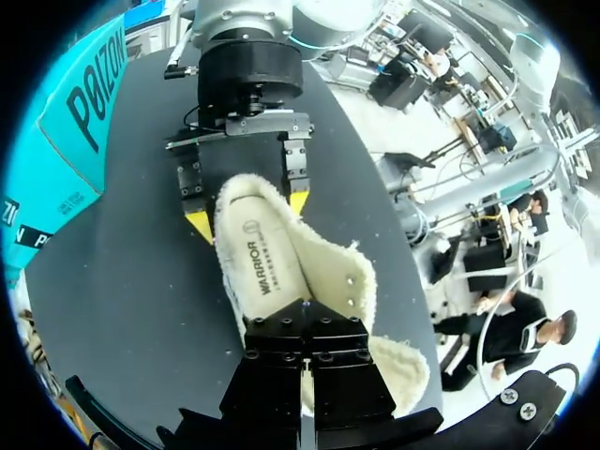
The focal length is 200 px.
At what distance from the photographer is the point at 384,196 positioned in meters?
0.31

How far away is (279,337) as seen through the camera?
72 mm

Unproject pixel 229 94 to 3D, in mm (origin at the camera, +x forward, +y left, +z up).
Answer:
(91, 46, 81)

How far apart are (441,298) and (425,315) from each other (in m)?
1.59

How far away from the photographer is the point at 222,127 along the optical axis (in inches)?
5.40

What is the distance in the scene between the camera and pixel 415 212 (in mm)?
926

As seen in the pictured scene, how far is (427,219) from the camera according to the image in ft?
3.05

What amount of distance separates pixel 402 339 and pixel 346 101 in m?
1.85

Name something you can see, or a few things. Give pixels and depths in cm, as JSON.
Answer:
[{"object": "printed insole", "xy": [263, 267], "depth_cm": 17.7}]

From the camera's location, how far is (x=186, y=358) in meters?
0.14

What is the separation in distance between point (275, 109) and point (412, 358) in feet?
0.70

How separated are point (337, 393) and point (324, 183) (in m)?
0.24

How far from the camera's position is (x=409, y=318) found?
0.886 feet

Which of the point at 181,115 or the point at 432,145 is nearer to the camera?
the point at 181,115

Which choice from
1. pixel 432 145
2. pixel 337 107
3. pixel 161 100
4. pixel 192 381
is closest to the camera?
pixel 192 381

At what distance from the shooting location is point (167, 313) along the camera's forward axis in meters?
0.15

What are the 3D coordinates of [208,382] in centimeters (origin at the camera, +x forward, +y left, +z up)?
(14.6, 10.4, -16.3)

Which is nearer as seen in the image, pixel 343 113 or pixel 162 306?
pixel 162 306
